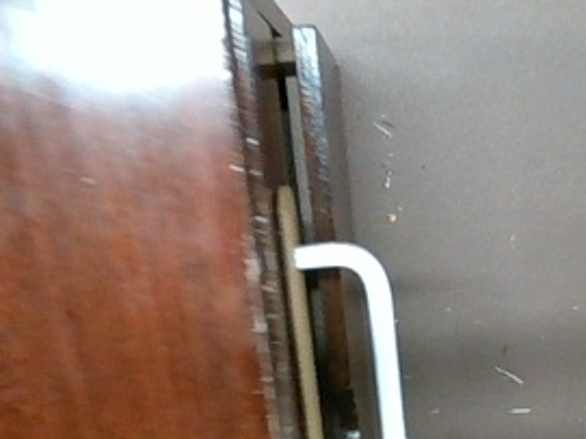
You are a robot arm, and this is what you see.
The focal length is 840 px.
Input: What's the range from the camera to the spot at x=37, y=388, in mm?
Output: Roughly 243 millimeters.
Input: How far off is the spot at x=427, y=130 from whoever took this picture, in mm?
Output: Roughly 428 millimeters.
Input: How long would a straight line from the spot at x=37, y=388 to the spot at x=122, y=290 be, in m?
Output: Roughly 0.039 meters.
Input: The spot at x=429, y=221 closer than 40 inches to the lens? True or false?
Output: True.
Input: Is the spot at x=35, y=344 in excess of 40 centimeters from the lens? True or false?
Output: False.
